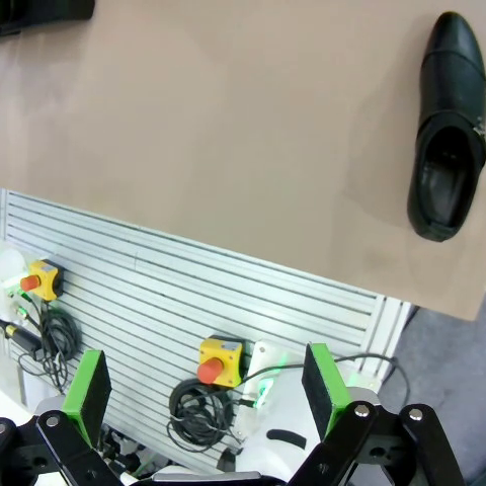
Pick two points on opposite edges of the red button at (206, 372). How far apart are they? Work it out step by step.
Real span ~ 5.0 cm
Endpoints: (199, 380), (220, 360)
Span in the image = sqrt((220 - 199)**2 + (380 - 360)**2) = 29 px
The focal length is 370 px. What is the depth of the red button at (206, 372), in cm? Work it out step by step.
Distance = focal length * real span / span in the image = 370 * 5.0 / 29 = 63.8 cm
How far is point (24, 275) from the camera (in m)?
0.906
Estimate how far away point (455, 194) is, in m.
0.331
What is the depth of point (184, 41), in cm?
47.9
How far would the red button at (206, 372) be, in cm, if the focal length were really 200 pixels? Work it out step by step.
Distance = focal length * real span / span in the image = 200 * 5.0 / 29 = 34.5 cm
